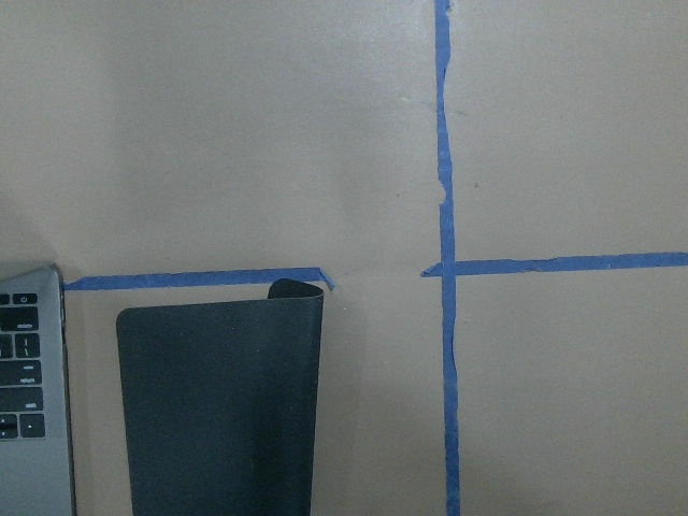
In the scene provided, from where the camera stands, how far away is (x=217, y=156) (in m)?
0.34

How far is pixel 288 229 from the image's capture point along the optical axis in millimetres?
345

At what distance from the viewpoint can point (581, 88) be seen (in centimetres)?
33.9

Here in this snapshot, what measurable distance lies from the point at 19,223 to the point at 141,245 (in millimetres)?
86

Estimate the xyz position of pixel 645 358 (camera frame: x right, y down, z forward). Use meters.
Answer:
(0.211, 0.072, 0.349)

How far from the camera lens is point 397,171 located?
34.3 centimetres

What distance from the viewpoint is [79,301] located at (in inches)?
13.65

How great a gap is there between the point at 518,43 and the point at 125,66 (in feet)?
0.88

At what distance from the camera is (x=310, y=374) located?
329 mm

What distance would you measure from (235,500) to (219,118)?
0.26 m

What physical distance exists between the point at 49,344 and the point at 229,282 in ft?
0.42

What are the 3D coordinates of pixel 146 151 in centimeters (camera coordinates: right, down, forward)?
(-13.7, -7.3, 34.2)

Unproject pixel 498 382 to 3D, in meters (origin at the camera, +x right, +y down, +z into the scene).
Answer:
(0.107, 0.088, 0.349)

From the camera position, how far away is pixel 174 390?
0.34m

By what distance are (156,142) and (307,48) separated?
0.401ft

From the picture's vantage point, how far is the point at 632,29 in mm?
337

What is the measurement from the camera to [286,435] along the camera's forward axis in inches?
13.06

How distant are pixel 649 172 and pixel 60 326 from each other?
1.373ft
